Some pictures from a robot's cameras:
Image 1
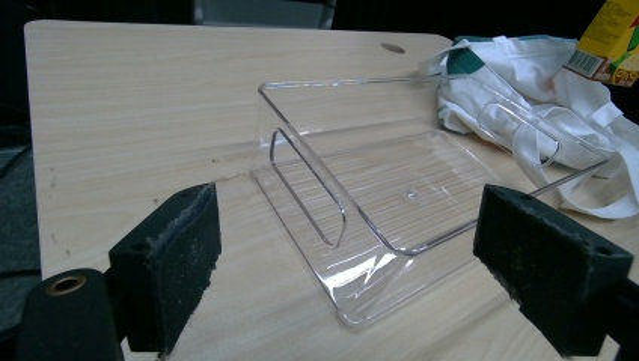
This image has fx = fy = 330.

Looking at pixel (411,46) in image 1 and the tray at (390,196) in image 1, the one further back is pixel (411,46) in image 1.
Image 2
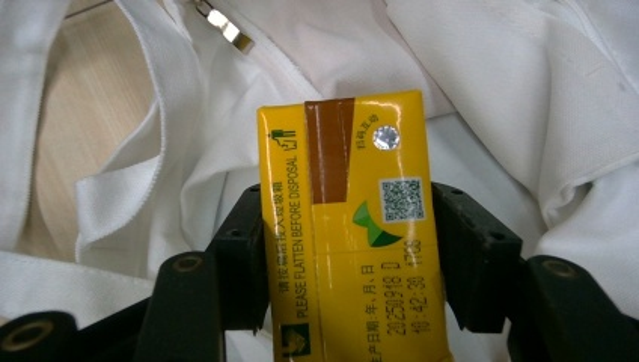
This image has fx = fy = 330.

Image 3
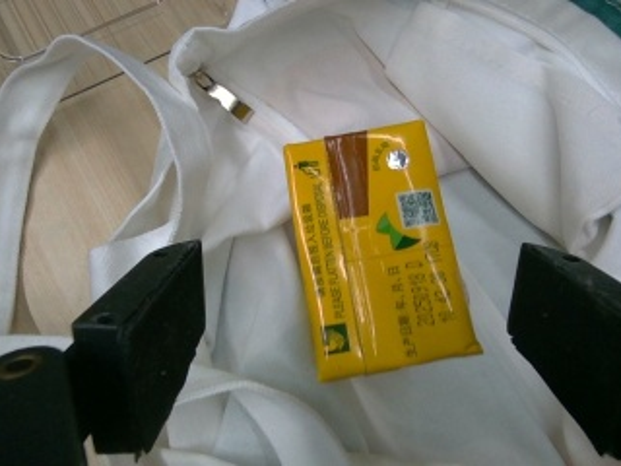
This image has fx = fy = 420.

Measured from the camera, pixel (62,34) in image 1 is 38.4 cm away.
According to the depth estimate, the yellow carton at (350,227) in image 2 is 8.8 cm from the camera.
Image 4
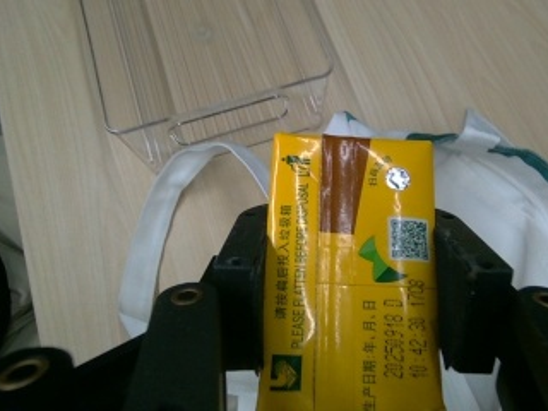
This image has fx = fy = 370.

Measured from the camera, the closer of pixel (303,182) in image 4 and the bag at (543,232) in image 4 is pixel (303,182) in image 4.
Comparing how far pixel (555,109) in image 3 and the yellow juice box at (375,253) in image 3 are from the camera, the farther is pixel (555,109) in image 3.
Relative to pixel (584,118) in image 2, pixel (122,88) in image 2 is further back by 5.0 cm.
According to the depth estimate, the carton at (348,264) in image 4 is 7.2 cm from the camera.
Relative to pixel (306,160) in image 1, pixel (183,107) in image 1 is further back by 13.9 cm.
